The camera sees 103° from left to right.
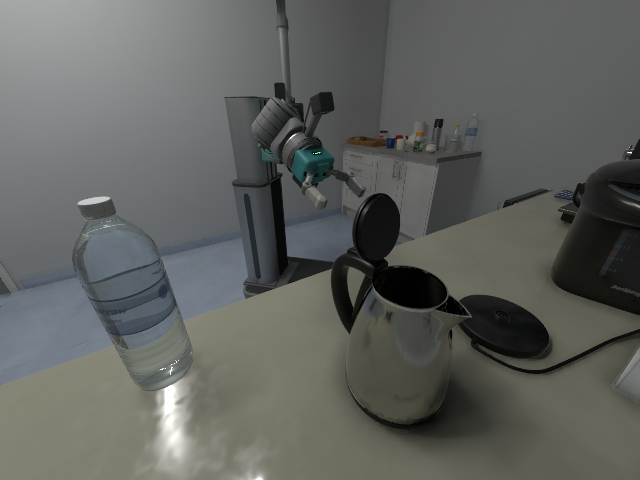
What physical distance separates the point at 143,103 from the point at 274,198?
1.494 m

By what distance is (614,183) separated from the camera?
1.680 feet

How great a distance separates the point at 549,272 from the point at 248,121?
126.2 cm

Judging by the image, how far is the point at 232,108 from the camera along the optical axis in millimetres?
1189

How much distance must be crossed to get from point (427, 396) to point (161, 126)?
255.9 centimetres

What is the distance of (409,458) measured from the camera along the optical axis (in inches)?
12.81

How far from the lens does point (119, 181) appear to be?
2.100m

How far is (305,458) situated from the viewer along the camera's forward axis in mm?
327

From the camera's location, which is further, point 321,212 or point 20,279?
point 321,212

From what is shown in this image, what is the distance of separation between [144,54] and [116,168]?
885mm

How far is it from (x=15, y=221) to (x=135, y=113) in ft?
3.856

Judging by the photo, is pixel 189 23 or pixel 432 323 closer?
pixel 432 323

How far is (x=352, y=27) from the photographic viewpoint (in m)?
2.592

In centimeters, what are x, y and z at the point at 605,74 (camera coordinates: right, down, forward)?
(176.2, -102.2, 157.2)

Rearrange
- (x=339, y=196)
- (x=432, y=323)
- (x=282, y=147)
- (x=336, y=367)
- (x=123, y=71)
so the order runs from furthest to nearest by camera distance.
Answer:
(x=339, y=196) > (x=123, y=71) > (x=336, y=367) > (x=282, y=147) > (x=432, y=323)

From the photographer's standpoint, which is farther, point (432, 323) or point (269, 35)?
point (269, 35)

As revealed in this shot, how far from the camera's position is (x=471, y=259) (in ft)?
2.462

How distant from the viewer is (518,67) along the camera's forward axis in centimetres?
192.2

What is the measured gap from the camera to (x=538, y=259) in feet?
2.448

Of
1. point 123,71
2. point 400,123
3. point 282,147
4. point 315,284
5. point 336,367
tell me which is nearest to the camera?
point 282,147

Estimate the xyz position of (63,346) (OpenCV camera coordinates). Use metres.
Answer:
(-1.553, 0.645, 1.542)

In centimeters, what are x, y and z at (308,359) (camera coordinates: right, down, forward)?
(-2.1, 21.4, 45.6)

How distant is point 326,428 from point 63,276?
2.811 metres
